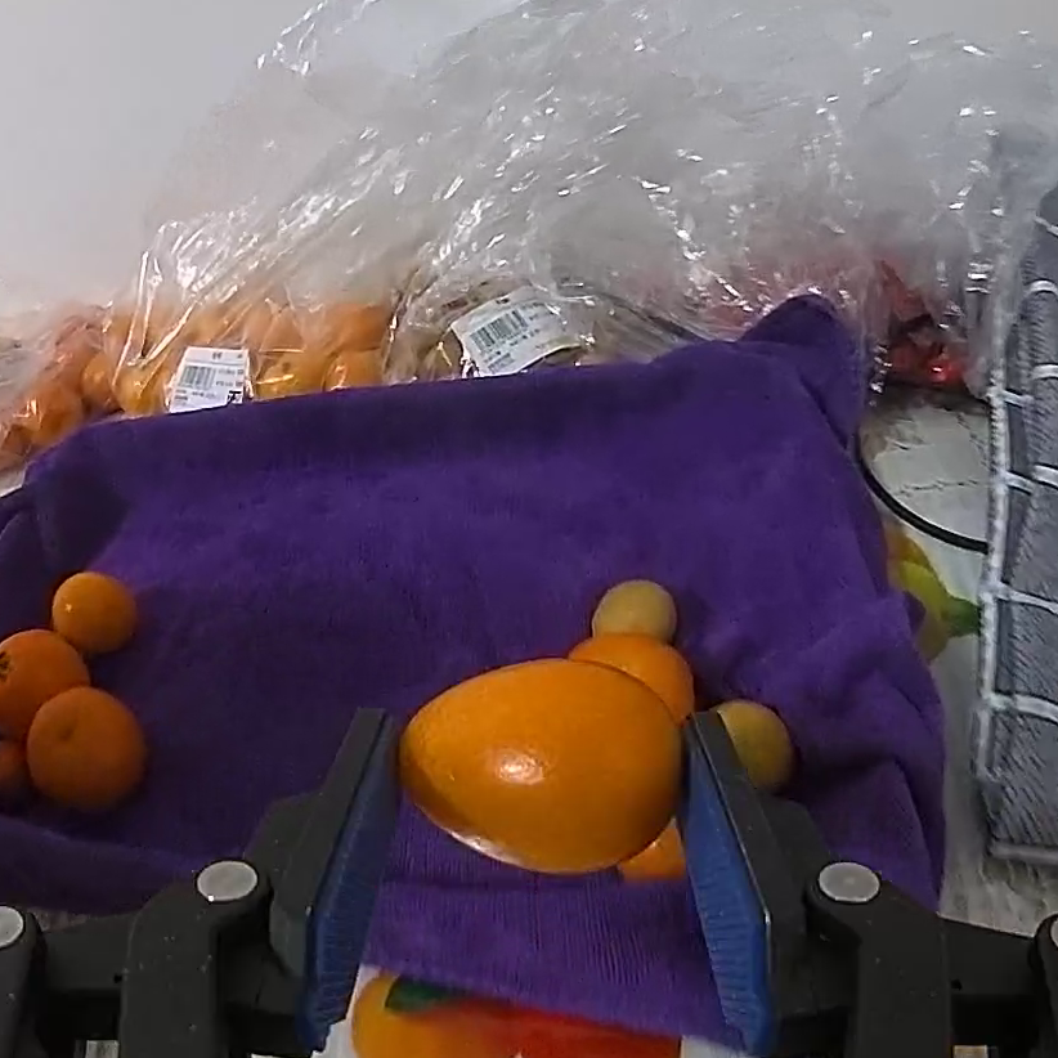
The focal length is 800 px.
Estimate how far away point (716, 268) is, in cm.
32.0
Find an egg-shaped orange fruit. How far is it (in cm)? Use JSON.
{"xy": [541, 766], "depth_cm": 10.4}
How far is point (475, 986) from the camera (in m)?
0.170
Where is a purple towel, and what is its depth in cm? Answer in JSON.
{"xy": [393, 505], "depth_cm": 31.4}
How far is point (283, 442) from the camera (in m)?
0.329
